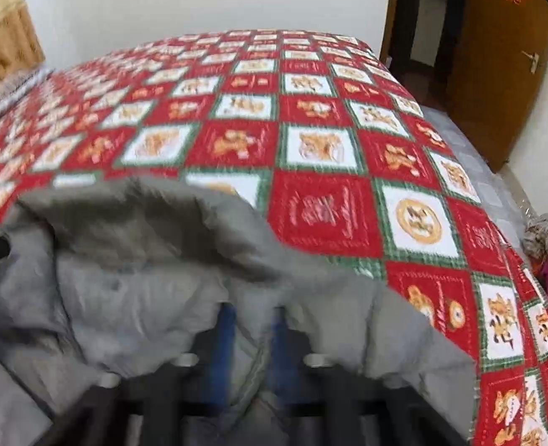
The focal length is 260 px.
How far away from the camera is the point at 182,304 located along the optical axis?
0.484 ft

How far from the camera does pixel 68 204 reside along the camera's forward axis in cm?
14.7

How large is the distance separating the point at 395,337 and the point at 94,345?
189 mm

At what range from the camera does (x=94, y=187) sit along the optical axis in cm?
15.5

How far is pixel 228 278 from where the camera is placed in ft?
0.519

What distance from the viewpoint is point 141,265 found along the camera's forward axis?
162 millimetres

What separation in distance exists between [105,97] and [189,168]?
381 mm

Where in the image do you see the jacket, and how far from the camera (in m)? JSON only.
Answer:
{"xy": [140, 296], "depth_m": 0.147}

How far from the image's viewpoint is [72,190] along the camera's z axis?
15.3 cm

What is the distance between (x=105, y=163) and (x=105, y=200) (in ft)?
0.507

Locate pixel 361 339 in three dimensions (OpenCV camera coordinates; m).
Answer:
(0.050, 0.063, 0.126)

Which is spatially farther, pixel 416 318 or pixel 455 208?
pixel 455 208

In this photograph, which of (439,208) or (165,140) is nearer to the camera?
(439,208)

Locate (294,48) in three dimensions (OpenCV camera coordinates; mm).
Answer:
(67, -474, 581)

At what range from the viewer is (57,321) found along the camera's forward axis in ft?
0.404

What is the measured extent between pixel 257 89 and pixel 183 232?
319mm

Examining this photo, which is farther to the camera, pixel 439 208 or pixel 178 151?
pixel 178 151

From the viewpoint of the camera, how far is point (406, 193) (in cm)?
24.0
